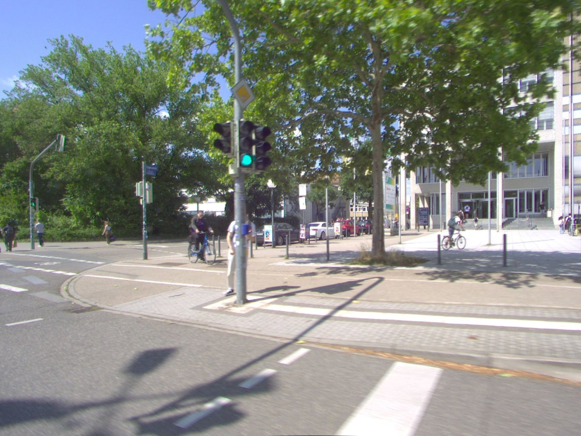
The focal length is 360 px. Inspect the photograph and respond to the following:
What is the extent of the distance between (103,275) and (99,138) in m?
19.1

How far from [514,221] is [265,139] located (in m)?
41.7

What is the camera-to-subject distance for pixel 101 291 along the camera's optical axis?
8492 mm

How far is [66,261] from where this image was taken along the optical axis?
1459cm

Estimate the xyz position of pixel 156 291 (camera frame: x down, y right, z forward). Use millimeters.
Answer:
(1599, -3008, 8200)

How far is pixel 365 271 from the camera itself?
28.9ft

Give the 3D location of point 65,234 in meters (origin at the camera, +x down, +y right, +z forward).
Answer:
(1.24, -17.44, 28.86)

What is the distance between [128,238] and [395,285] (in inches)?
1114

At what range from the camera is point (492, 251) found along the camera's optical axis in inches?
655

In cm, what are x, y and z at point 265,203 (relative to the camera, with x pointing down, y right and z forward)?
(-212, -362, 5341)

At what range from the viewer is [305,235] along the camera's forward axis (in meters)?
23.1

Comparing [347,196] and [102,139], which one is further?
[347,196]

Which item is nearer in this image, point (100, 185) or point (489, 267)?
point (489, 267)

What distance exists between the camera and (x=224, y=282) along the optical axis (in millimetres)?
8721

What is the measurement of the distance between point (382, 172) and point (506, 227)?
3506cm

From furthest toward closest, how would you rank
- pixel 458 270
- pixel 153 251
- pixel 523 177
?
pixel 523 177 → pixel 153 251 → pixel 458 270

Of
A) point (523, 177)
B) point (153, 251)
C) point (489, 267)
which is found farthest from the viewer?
point (523, 177)

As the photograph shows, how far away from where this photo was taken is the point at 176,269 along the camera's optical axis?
11.4 m

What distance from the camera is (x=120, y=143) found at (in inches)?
1114

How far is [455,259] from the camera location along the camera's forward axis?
37.5 ft

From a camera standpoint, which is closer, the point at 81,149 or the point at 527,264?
the point at 527,264

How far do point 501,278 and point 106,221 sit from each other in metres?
30.7

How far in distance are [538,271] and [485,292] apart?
10.4 feet
